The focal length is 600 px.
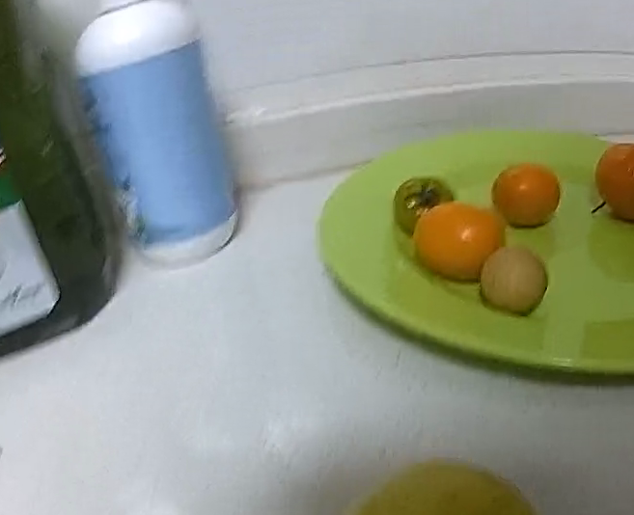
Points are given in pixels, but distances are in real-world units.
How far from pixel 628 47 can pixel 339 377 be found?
35.3 centimetres

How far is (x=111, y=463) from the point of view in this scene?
0.631ft

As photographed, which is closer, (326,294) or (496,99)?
(326,294)

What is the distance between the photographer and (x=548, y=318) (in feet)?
0.70

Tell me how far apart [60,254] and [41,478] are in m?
0.10

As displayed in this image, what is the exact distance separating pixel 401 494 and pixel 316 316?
138 millimetres

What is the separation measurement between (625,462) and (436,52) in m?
0.29

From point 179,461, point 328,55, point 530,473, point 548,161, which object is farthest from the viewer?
point 328,55

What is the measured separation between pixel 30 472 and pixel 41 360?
0.241 ft

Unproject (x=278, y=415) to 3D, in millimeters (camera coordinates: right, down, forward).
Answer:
(-14, 54, 200)

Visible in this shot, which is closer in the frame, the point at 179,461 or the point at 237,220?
the point at 179,461

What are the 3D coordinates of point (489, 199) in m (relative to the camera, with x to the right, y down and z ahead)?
(0.090, -0.034, 0.307)

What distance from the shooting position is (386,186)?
0.31m

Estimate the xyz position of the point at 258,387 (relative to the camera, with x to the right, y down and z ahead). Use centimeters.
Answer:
(-2.2, 4.7, 21.4)

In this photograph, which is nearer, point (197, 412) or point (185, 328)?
point (197, 412)

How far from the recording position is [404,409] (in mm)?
193

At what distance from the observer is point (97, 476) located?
0.616 ft

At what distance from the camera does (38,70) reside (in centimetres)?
23.6

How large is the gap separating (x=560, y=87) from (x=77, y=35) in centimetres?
30.9

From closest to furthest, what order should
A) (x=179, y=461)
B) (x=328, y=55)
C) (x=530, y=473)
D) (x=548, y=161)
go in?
(x=530, y=473) < (x=179, y=461) < (x=548, y=161) < (x=328, y=55)

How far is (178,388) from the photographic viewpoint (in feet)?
0.73

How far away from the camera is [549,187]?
0.27m

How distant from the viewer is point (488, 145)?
1.126 feet
